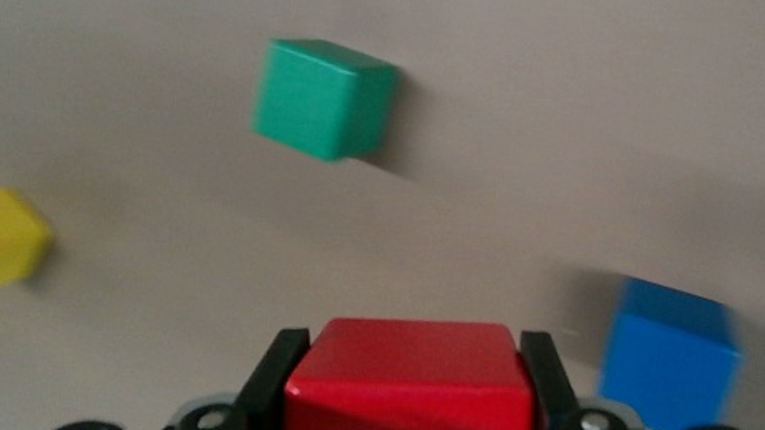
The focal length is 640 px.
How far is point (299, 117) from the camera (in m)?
0.309
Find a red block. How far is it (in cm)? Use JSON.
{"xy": [409, 429], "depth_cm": 13.2}
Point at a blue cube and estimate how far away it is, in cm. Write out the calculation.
Position in the image: (670, 355)
Edges: (608, 342), (732, 380)
Size in the image = √((732 - 608)² + (380 - 342)²) = 130 px
Real size ≈ 5.2 cm
Depth = focal length · real size / size in the image = 640 · 5.2 / 130 = 25.6 cm
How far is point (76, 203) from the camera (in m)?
0.429
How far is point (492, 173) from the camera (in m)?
0.336
